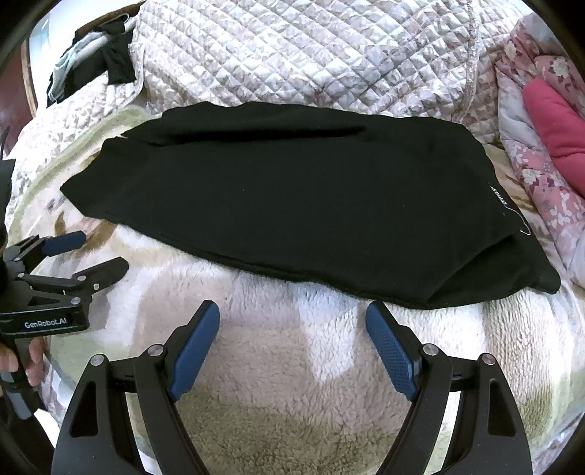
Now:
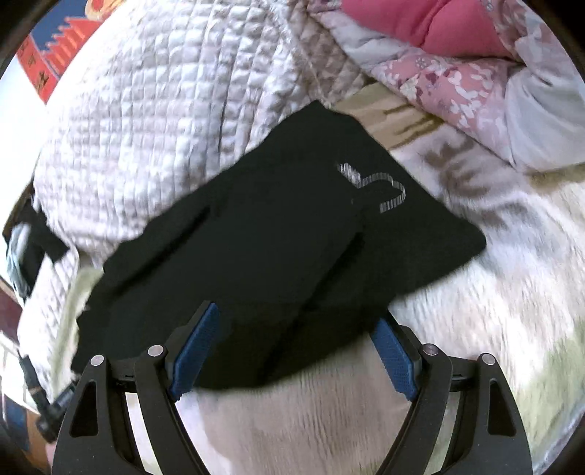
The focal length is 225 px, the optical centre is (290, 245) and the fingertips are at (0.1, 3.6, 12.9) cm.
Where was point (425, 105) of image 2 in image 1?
[534, 194]
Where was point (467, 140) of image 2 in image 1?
[549, 235]
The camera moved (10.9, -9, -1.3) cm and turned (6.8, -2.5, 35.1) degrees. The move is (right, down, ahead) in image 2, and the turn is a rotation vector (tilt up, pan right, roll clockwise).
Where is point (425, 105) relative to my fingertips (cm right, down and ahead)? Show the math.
Same point in image 1: (534, 194)
Lens distortion: too large to triangulate
Depth ≈ 19.1 cm
Right of the camera ≈ 15.8 cm
Down from the camera ≈ -16.4 cm
From the fingertips = (right, down, depth) - fingertips = (15.8, -16.4, 19.1) - (0.1, 3.6, 12.9) = (15.7, -20.0, 6.2) cm
Would the fingertips close on that exact spot? no
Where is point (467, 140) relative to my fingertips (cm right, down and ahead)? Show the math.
Same point in image 1: (549, 235)
Lens distortion: too large to triangulate
Depth ≈ 14.8 cm
Right of the camera ≈ 16.9 cm
Down from the camera ≈ -10.0 cm
From the fingertips = (right, down, depth) - fingertips = (16.9, -10.0, 14.8) - (0.1, 3.6, 12.9) = (16.8, -13.6, 1.9) cm
Would the fingertips close on that exact spot? no
